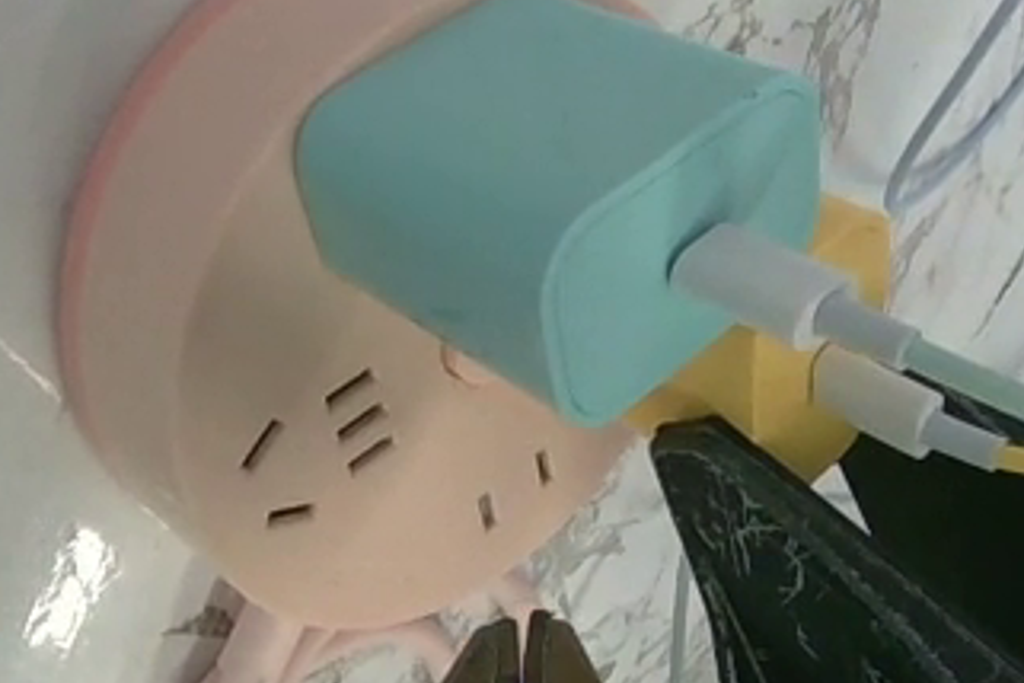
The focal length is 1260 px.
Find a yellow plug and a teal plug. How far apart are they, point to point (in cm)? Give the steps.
Yellow plug: at (744, 381), depth ≈ 15.6 cm
Teal plug: at (508, 177), depth ≈ 12.4 cm
Offset across the image ≈ 3.4 cm
Depth offset = 15.6 − 12.4 = 3.2 cm
Total distance = √(offset across the image² + depth offset²) = √(3.4² + 3.2²) = 4.7 cm
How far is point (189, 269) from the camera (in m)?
0.14
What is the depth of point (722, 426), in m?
0.17
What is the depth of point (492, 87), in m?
0.14
